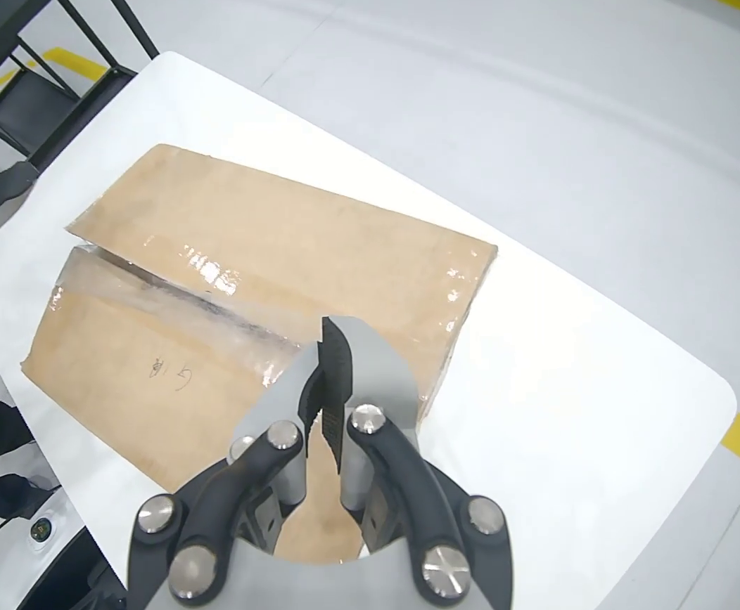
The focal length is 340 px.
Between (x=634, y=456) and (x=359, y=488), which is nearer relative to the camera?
(x=359, y=488)

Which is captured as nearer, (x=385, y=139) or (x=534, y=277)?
(x=534, y=277)

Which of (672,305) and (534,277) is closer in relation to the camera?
(534,277)

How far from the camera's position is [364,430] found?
0.07 metres

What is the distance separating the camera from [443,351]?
200 mm

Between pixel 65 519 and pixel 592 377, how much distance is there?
896 millimetres

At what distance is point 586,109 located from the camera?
1102 mm

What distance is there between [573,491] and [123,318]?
41.2cm

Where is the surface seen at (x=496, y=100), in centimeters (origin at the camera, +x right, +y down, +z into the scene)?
(40.1, -64.7, 112.7)

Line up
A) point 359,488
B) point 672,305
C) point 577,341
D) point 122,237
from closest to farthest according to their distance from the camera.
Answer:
point 359,488 < point 122,237 < point 577,341 < point 672,305

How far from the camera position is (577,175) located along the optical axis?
1017mm

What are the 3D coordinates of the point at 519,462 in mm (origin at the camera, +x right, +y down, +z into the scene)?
(140, 151, 324)

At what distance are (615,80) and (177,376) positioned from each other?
1.53 metres

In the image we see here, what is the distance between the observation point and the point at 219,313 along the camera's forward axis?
0.750 feet

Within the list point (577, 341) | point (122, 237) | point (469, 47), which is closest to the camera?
point (122, 237)

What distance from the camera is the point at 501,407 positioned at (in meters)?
0.34

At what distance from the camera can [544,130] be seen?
1079 millimetres

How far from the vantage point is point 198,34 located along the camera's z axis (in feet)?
4.46

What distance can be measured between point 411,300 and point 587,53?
1482 mm

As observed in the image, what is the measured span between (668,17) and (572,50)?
1.418ft

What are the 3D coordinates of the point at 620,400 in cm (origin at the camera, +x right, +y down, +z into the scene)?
(23.7, 9.3, 33.1)

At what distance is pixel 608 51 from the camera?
3.883 feet

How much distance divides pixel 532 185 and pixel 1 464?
1.86m
